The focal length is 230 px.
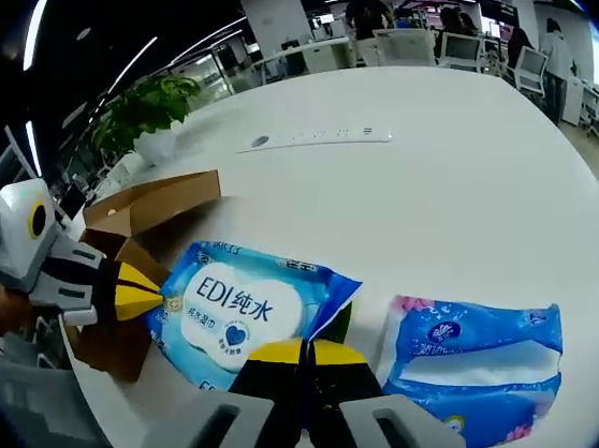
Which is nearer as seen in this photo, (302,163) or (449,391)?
(449,391)

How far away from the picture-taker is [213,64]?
14.420 ft

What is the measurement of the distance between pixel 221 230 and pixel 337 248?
6.22 inches

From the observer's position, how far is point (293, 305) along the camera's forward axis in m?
0.135

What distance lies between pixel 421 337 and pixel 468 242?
12.7 centimetres

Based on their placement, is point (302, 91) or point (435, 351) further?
point (302, 91)

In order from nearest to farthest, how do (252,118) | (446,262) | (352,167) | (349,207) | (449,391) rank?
(449,391) → (446,262) → (349,207) → (352,167) → (252,118)

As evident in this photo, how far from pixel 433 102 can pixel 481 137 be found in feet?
0.538

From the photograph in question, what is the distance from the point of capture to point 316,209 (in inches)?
10.18

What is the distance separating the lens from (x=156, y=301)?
159 millimetres

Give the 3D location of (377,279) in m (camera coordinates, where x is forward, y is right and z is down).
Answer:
(0.182, 0.066, 0.047)

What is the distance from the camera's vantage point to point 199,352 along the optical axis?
5.22 inches

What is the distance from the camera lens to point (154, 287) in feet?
0.547

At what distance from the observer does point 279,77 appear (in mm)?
3682

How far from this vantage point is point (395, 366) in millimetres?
93

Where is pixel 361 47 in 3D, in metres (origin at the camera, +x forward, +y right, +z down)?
(1.888, 0.665, -1.975)

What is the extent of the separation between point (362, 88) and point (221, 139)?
0.395 m

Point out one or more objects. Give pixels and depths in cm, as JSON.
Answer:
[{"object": "open brown cardboard shoe box", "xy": [149, 210], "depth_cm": 20.8}, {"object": "white round table", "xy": [466, 193], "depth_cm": 20.5}, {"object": "potted plant", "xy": [149, 106], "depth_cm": 49.5}, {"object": "white power strip", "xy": [316, 136], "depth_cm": 38.0}]
